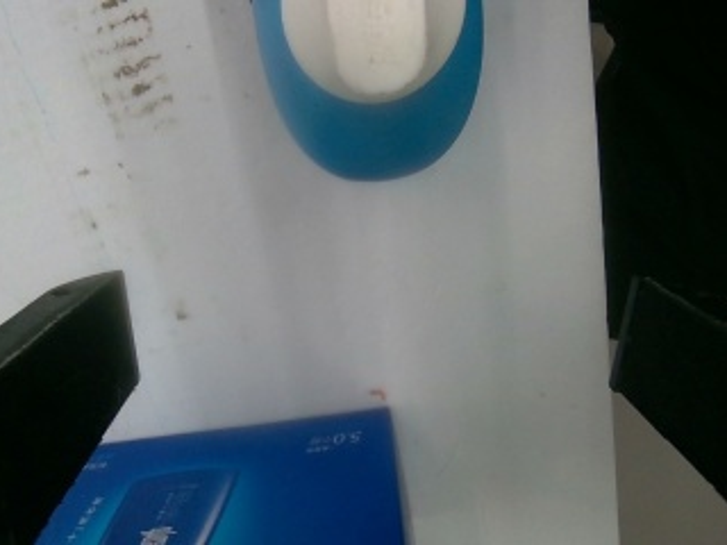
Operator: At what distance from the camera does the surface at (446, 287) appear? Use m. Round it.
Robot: It's roughly 0.30m from the lens.
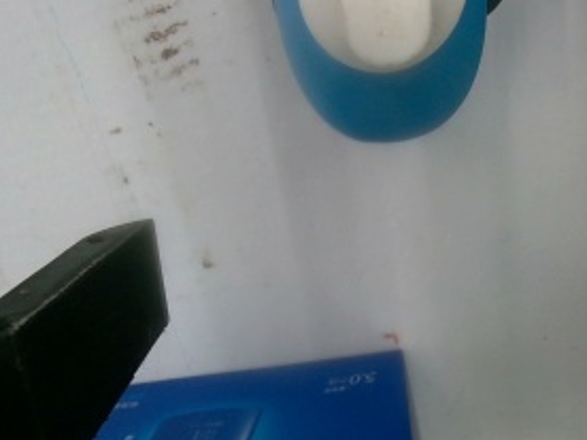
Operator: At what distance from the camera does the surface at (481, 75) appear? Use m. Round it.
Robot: It's roughly 0.26m from the lens.
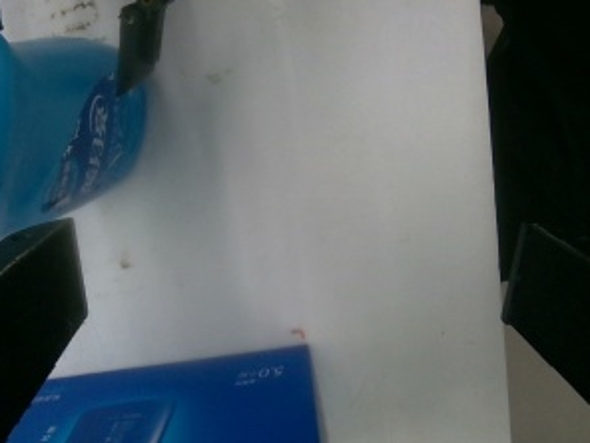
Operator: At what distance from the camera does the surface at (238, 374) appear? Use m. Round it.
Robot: It's roughly 0.30m from the lens.
